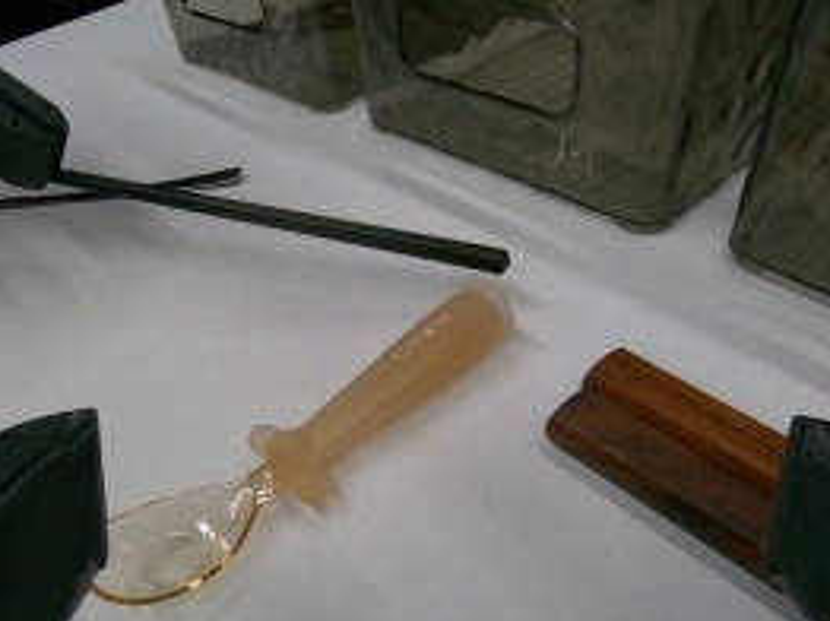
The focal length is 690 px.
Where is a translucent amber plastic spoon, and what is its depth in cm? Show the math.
Pixel: (175, 540)
Endpoints: (95, 593), (511, 316)
Span in the image = √((511 − 95)² + (593 − 316)²) = 500 px
Actual span ≈ 12.9 cm
Distance = focal length × actual span ÷ span in the image = 690 × 12.9 ÷ 500 = 17.8 cm
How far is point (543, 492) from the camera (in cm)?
16.3
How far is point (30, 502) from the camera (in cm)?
7.0
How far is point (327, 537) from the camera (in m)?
0.165
